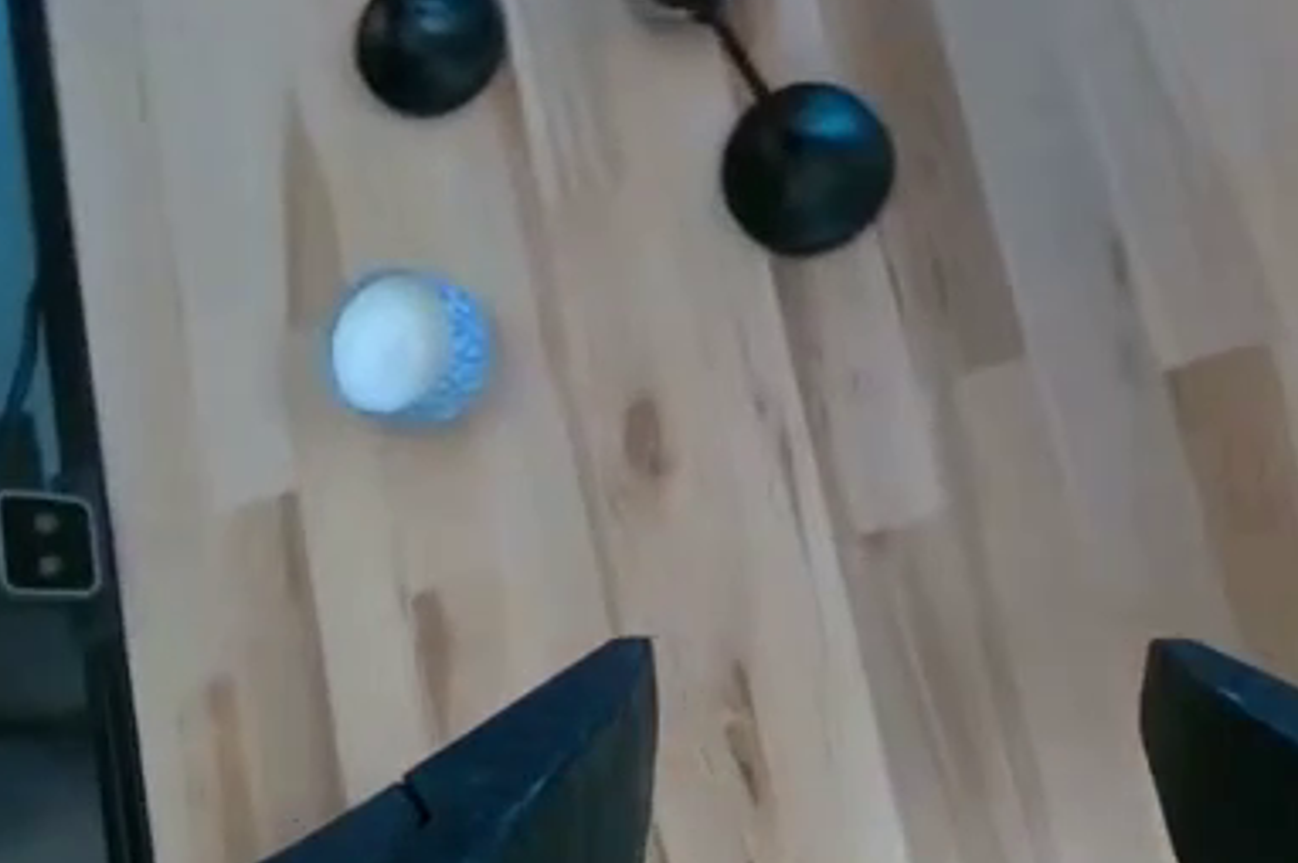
The blue-patterned tealight is approximately 6.4 cm in width.
From the viewpoint of this photo, the blue-patterned tealight is 43.3 cm away.
The real-world distance between the thin stem at [752, 83] and the candle stick holder at [807, 161] is approximately 5.2 cm.
